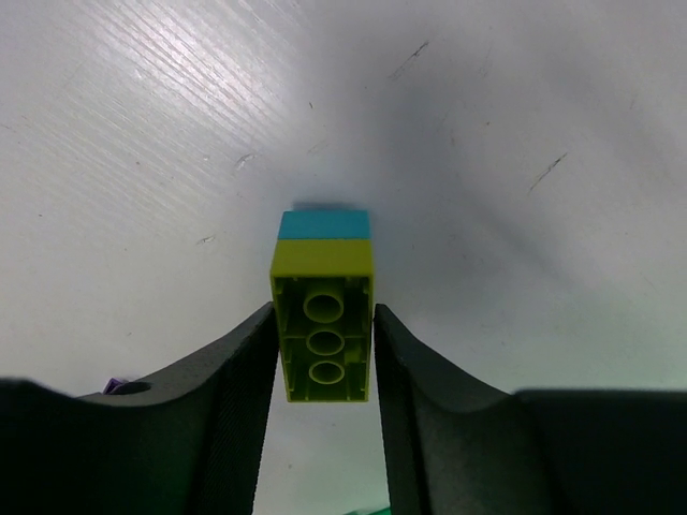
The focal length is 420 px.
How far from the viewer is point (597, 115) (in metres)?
0.141

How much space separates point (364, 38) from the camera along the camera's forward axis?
13.1cm

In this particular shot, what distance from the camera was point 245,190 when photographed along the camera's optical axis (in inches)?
6.30

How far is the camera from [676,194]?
0.511 ft

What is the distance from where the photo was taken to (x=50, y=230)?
0.172 metres

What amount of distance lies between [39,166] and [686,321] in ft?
0.920

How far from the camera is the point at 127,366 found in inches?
8.49

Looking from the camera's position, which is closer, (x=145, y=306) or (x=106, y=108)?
(x=106, y=108)

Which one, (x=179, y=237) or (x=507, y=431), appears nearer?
(x=507, y=431)

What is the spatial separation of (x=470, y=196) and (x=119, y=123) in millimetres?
131

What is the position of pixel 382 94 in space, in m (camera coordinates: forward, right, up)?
(0.140, 0.014, 0.055)

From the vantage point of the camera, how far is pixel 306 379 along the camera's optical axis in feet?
0.523

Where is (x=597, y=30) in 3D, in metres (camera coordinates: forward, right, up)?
(0.128, 0.079, 0.071)

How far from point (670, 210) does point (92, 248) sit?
9.17 inches

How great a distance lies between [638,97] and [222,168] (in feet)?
0.476

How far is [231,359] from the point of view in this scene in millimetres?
92

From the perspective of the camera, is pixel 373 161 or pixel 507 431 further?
pixel 373 161
